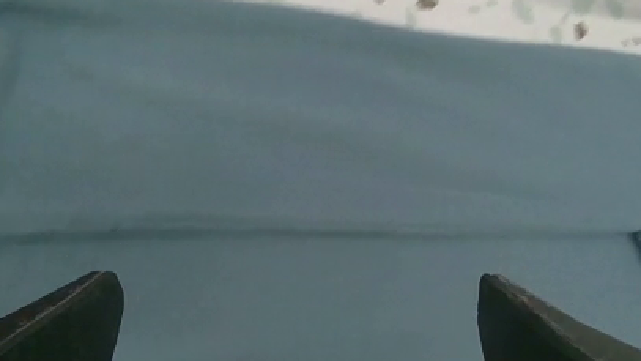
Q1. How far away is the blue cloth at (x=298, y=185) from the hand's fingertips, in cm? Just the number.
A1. 16.7

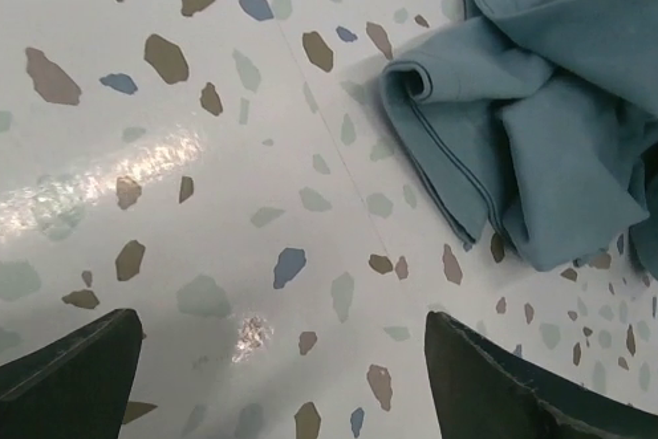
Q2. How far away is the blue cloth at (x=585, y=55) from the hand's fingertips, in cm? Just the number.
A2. 20.5

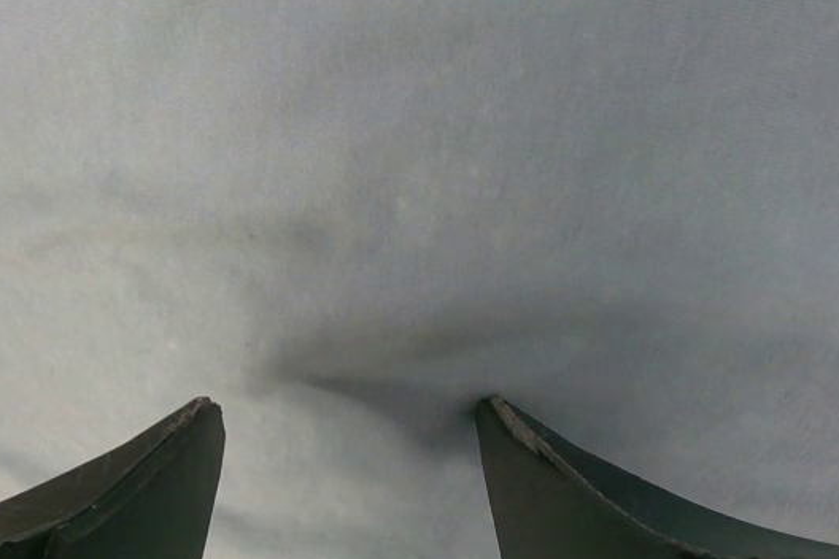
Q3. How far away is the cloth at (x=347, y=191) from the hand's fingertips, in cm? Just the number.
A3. 5.1

